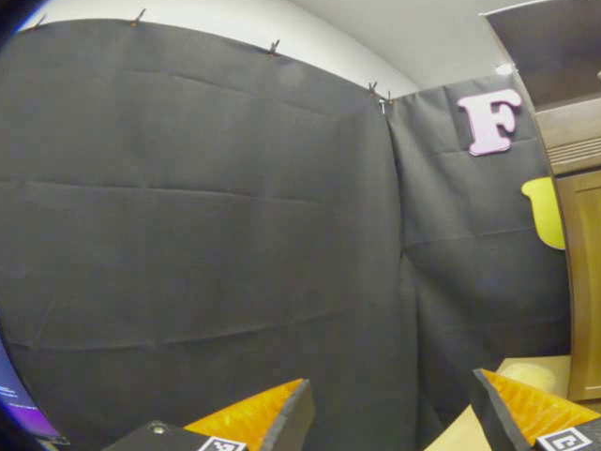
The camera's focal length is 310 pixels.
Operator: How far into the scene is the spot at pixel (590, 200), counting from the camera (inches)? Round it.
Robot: 10 inches or so.
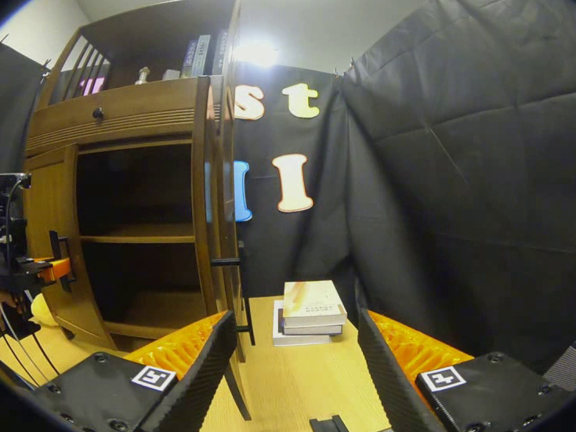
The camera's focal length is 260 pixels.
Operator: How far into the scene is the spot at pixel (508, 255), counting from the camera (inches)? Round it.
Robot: 15 inches or so.
